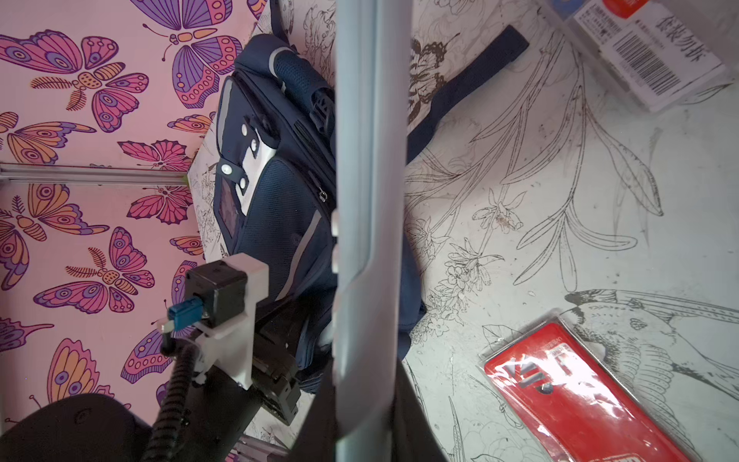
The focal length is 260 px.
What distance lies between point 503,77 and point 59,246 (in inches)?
37.11

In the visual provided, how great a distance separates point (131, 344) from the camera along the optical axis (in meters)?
0.642

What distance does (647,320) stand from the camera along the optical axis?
6.83 inches

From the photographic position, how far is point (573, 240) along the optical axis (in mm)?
195

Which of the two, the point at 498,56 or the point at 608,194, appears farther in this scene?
the point at 498,56

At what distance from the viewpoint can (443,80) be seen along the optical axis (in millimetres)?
250

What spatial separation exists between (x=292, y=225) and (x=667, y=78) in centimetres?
30.7

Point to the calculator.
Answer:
(367,159)

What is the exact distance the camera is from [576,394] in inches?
7.94

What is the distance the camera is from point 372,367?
6.1 centimetres

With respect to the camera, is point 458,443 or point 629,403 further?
point 458,443

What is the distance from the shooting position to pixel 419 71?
0.873 ft

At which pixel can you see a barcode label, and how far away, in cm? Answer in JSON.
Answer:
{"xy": [648, 60], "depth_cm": 15.4}

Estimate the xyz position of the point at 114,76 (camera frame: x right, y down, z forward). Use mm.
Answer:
(-479, -271, 500)

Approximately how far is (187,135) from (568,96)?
0.820 meters

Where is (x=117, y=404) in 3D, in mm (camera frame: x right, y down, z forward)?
(-126, 85, 133)

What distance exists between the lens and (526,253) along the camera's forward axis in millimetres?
216

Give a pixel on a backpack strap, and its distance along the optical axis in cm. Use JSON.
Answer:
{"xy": [463, 84], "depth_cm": 23.1}

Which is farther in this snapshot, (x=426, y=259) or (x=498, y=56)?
(x=426, y=259)

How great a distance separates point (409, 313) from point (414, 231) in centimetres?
8.0
